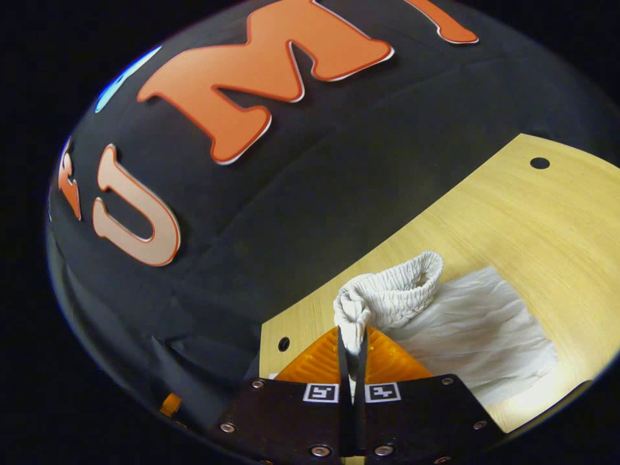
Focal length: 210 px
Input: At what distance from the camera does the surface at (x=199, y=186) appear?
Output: Looks like 45.7 cm.
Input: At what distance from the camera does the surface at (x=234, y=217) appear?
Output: Looks like 52.0 cm.
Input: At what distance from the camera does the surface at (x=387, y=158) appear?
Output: Looks like 46.1 cm.
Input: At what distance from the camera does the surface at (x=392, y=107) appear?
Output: Looks like 38.1 cm.
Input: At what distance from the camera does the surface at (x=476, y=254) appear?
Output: Looks like 30.9 cm.
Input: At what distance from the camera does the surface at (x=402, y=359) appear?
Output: Looks like 7.9 cm.
